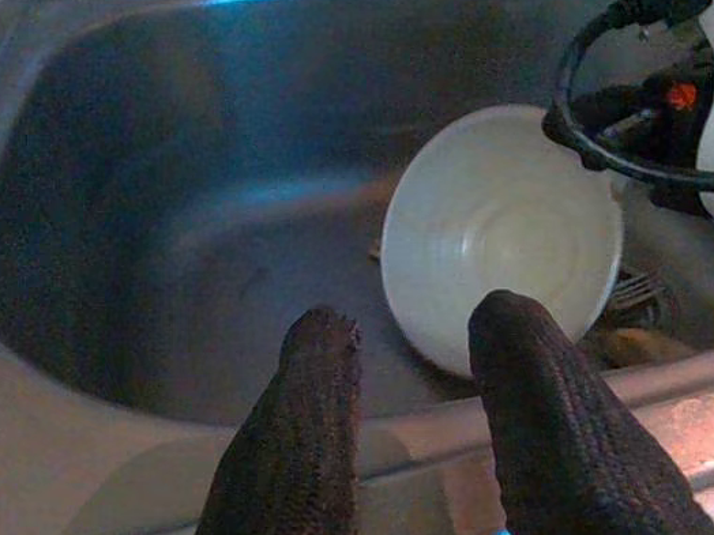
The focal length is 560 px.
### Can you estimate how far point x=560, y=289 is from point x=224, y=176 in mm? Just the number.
268

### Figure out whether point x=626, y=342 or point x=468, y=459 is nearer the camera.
point x=468, y=459

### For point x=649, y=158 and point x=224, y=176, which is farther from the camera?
point x=224, y=176

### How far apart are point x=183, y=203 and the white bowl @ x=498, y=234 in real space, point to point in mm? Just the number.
231

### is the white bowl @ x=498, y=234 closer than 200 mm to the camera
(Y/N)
N.

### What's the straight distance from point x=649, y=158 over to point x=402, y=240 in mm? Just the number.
191

